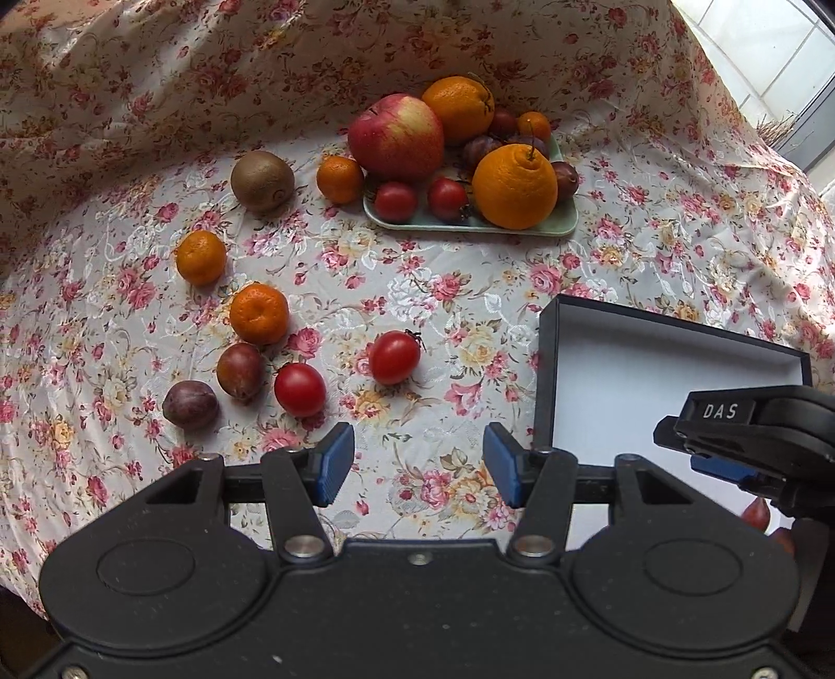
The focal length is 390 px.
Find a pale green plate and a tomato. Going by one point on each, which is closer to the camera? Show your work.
Pale green plate: at (567, 222), depth ≈ 32.0 cm
Tomato: at (393, 356), depth ≈ 24.8 cm
Depths: 24.8 < 32.0
Answer: tomato
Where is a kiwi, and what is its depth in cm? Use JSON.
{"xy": [261, 179], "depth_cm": 27.5}
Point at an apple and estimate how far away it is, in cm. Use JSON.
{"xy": [396, 136], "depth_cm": 25.9}
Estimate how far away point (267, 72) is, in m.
0.278
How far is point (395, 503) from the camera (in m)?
0.245
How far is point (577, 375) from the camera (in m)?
0.277
